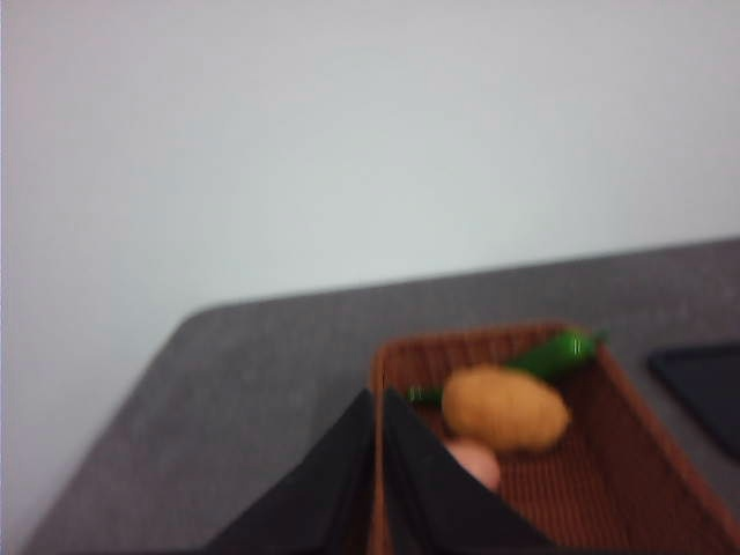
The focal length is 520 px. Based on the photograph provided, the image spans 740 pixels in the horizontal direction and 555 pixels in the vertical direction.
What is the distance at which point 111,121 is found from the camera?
2.171 ft

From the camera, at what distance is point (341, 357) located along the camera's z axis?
1.957 feet

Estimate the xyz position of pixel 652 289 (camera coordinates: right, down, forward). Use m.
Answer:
(0.341, 0.014, 0.657)

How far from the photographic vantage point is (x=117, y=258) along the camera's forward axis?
2.403 ft

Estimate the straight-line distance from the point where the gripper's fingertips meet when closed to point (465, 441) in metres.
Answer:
0.297

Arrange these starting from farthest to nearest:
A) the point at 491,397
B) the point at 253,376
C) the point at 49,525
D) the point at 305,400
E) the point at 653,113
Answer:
the point at 653,113 > the point at 253,376 > the point at 305,400 > the point at 49,525 > the point at 491,397

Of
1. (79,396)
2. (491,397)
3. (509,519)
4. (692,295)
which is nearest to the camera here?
(509,519)

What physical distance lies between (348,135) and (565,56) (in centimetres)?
29.0

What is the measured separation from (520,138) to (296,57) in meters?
0.306

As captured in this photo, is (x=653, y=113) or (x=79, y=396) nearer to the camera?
(x=653, y=113)

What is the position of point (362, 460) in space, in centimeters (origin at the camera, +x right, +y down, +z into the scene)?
(-0.3, 3.3, 9.4)

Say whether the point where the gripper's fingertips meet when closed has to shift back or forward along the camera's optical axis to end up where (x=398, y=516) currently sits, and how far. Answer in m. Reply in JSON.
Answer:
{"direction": "back", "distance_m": 0.024}

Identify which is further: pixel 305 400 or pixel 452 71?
pixel 452 71

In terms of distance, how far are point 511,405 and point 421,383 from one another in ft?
0.396

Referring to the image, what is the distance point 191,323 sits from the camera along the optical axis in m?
0.732

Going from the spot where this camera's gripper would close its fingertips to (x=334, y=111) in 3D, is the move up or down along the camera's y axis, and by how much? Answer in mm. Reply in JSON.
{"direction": "up", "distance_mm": 243}

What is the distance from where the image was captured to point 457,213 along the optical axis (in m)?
0.735

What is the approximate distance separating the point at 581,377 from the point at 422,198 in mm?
360

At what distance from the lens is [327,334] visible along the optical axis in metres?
0.651

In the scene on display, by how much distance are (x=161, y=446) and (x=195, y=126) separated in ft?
1.292

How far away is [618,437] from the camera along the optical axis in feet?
1.223

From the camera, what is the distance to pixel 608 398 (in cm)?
39.4

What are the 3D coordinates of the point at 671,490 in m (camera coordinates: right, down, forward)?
(0.172, 0.125, 0.310)

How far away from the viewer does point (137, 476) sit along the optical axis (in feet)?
1.489

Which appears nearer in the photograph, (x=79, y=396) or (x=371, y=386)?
(x=371, y=386)

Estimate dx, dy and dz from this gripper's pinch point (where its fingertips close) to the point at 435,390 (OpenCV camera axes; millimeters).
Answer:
(49, 70, 340)

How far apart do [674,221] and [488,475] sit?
580 mm
